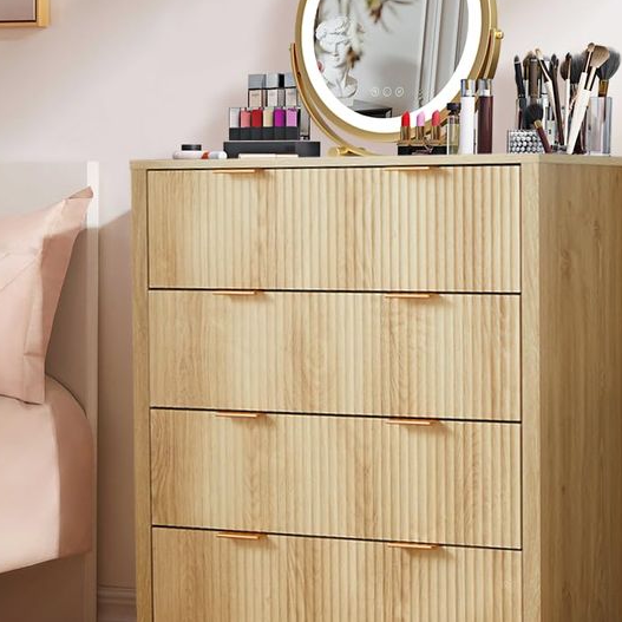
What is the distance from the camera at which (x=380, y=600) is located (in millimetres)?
4135

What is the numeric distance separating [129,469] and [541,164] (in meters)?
1.53

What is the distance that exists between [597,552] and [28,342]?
4.00ft

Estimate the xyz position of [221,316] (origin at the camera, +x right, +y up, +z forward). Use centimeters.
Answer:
(-16, -1, 427)

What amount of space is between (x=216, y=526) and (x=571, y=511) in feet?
2.05

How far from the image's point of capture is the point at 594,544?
14.0ft

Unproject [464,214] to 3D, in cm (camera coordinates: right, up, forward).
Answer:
(25, 16, 399)

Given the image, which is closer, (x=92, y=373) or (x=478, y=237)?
(x=478, y=237)

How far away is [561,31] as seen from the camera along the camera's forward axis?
15.0 feet

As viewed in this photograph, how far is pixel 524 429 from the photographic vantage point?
395 cm

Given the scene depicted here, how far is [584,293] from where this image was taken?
4.19 meters

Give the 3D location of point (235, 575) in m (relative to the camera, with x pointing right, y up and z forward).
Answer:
(-0.13, -0.46, 4.28)

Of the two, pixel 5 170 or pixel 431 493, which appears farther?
pixel 5 170

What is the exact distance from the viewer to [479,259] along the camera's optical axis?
3981mm

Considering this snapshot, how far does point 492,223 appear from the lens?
156 inches

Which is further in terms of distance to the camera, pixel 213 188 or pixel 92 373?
pixel 92 373

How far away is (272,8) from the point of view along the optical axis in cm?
491

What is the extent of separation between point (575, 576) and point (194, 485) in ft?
2.25

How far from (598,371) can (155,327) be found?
2.56ft

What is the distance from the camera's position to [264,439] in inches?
167

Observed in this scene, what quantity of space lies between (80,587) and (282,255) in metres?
1.18
